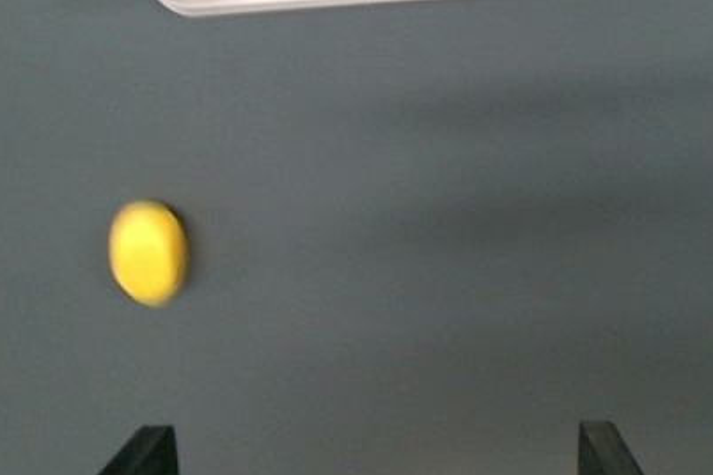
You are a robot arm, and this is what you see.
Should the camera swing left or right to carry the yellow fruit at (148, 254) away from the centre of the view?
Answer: right
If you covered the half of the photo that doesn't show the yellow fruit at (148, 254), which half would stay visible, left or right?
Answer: left
